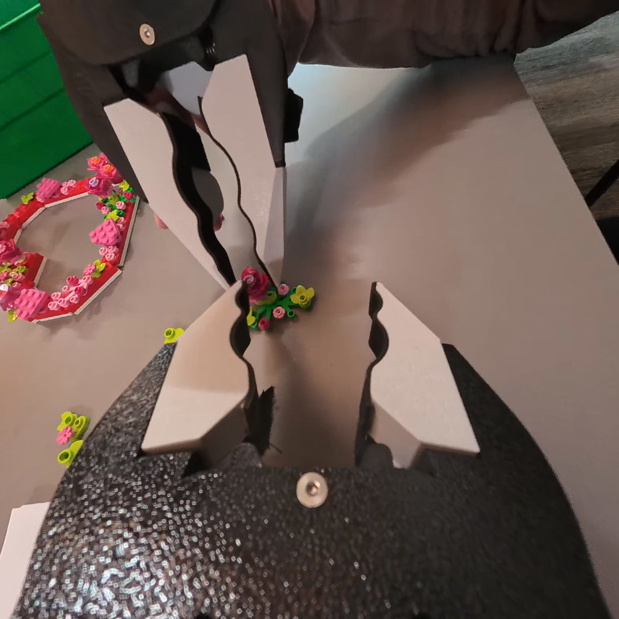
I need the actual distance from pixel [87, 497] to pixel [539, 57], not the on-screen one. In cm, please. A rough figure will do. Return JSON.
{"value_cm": 215}
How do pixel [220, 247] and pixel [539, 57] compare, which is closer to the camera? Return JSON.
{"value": "pixel [220, 247]"}
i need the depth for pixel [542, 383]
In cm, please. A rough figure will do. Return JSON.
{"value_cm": 12}
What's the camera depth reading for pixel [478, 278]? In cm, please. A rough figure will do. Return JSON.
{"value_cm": 15}
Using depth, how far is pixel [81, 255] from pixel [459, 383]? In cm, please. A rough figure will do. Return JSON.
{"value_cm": 32}
